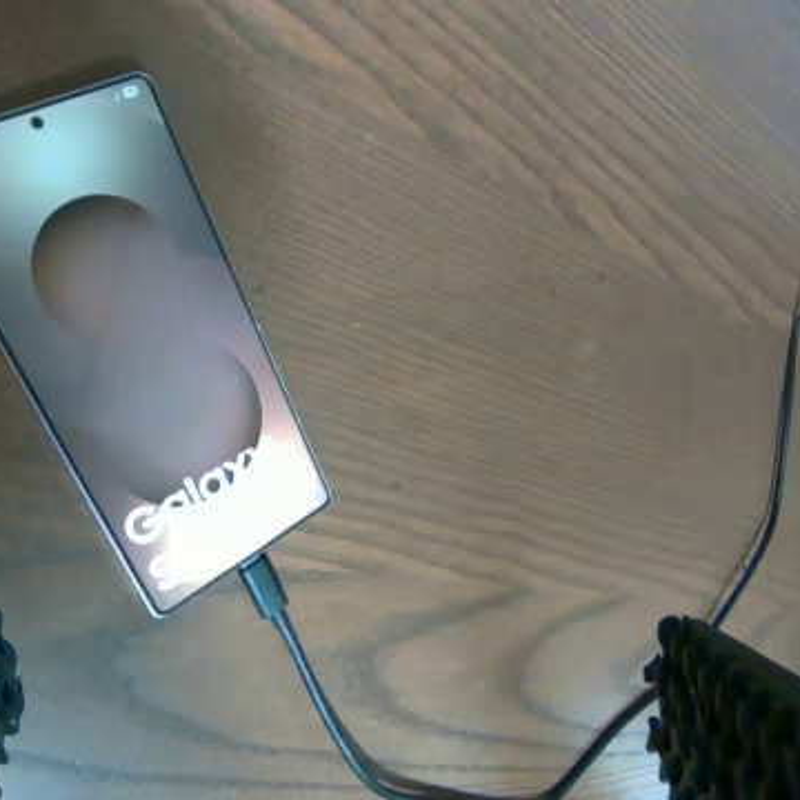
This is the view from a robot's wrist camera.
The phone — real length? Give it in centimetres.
Probably 16.1 cm.
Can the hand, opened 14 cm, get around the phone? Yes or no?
Yes.
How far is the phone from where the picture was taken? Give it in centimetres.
The camera is 21.6 cm from the phone.
